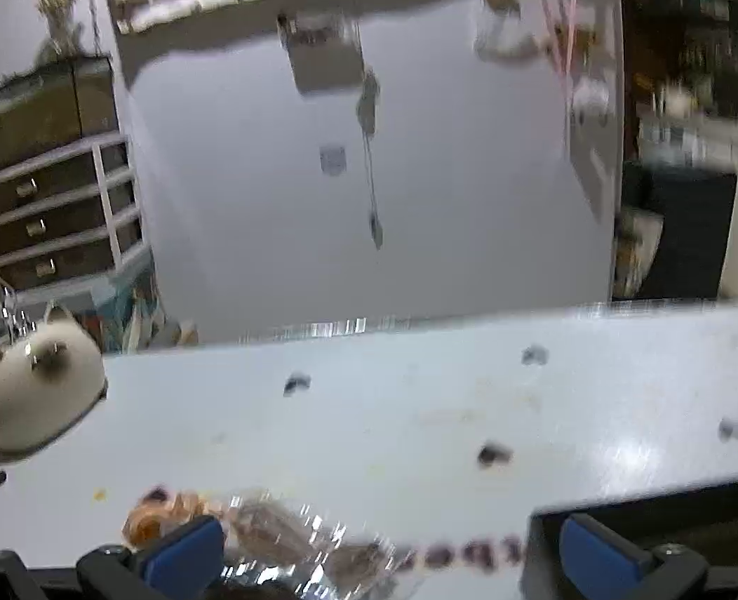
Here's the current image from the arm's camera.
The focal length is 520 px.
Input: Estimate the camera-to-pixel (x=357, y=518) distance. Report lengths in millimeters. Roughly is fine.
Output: 360 mm
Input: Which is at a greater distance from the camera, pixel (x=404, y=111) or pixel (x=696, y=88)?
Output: pixel (x=696, y=88)
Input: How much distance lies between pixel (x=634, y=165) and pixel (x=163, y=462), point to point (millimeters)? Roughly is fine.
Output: 1247 mm
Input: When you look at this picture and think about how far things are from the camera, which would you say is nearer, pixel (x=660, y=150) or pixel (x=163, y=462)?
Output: pixel (x=163, y=462)
